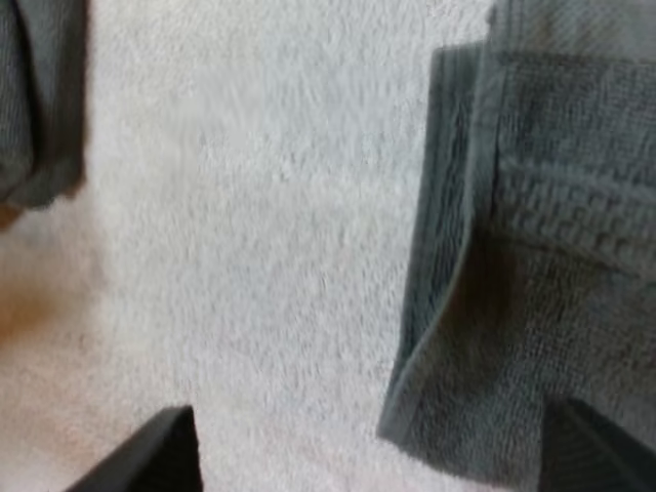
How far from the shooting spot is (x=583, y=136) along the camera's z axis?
19.8 centimetres

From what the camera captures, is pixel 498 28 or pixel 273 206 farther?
pixel 273 206

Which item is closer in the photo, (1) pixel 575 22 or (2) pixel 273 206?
(1) pixel 575 22

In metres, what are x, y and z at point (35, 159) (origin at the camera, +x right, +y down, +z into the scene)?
(-0.165, -0.053, 0.347)

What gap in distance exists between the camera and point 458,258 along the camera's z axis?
0.726ft

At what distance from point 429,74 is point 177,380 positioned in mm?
204

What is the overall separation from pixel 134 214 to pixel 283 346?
0.395 feet

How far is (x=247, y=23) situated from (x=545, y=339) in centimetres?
19.0

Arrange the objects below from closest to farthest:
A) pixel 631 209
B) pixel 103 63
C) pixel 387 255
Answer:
pixel 631 209 < pixel 387 255 < pixel 103 63

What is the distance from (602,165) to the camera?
0.197m

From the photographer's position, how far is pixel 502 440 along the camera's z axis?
0.219 m

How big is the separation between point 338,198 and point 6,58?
203mm

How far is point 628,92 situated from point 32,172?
0.998 feet

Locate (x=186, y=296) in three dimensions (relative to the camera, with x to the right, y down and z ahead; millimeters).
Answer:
(-77, 21, 324)

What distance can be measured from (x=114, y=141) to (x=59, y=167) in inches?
1.50

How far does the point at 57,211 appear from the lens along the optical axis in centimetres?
38.5

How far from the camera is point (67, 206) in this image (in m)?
0.378

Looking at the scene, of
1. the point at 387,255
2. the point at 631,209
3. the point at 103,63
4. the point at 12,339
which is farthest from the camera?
the point at 12,339

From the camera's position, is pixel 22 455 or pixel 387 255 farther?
pixel 22 455

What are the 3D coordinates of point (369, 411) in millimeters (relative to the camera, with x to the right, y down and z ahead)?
(14, 66, 264)

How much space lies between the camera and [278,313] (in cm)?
28.9

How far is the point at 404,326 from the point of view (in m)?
0.241

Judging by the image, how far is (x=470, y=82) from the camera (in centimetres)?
21.5
